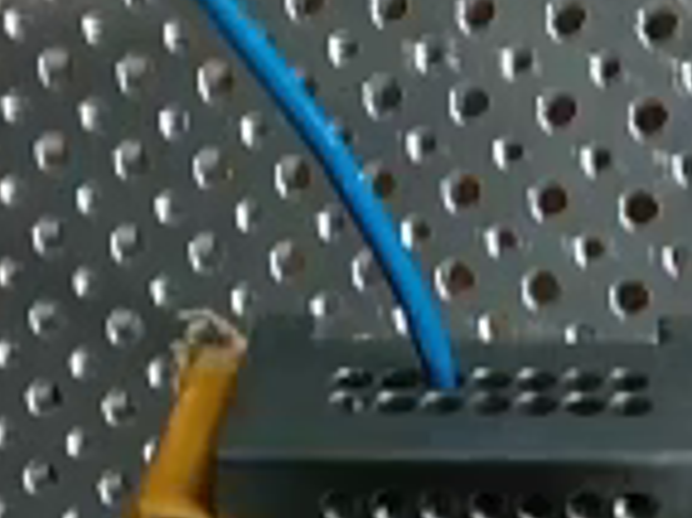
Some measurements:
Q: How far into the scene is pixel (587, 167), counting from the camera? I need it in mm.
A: 321 mm
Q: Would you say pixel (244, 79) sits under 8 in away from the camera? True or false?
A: false
